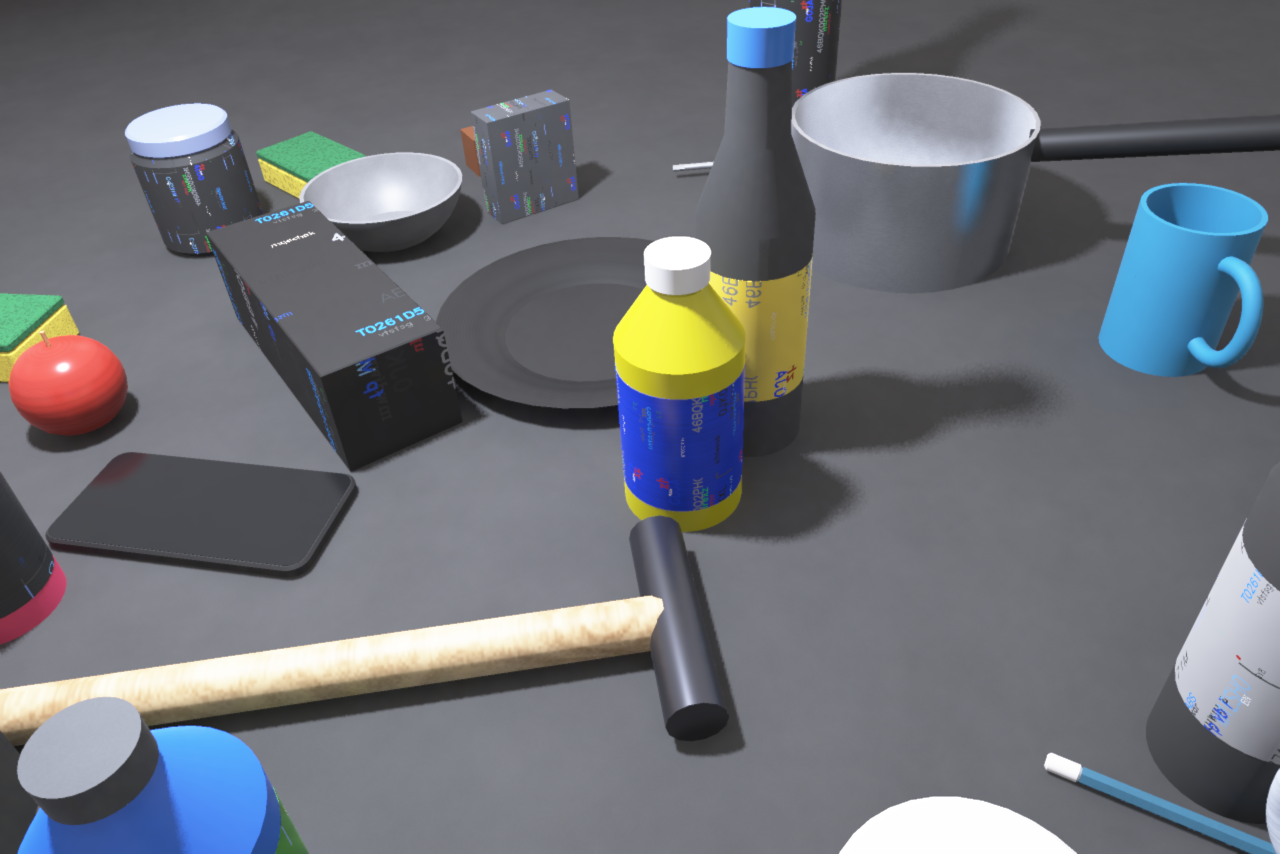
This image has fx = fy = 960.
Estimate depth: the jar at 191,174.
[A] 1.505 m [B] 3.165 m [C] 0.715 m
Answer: [C] 0.715 m
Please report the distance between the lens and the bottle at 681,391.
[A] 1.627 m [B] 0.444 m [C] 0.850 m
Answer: [B] 0.444 m
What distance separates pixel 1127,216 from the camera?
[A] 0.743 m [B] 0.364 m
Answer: [A] 0.743 m
